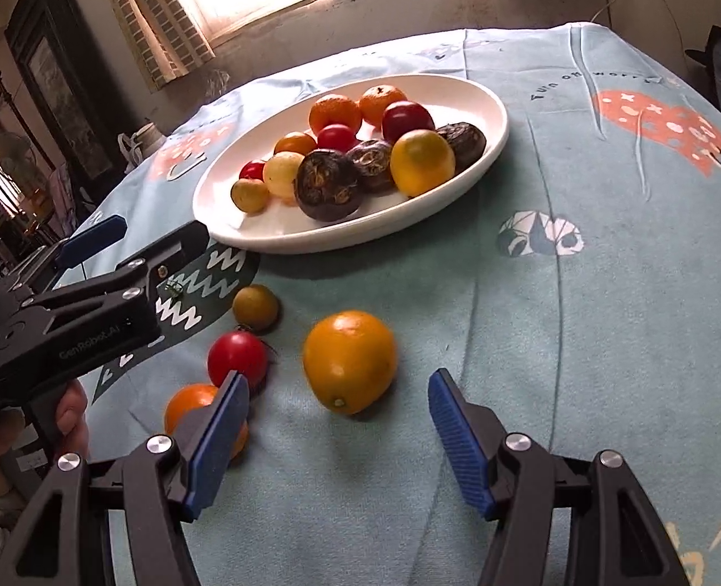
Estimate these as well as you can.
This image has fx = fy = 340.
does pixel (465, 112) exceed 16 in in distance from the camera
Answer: Nope.
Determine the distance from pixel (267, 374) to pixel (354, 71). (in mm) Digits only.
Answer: 448
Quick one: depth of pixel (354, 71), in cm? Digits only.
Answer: 42.3
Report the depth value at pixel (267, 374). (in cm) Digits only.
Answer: 16.4
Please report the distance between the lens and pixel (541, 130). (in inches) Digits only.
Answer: 8.2
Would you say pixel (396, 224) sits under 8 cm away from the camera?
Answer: Nope.
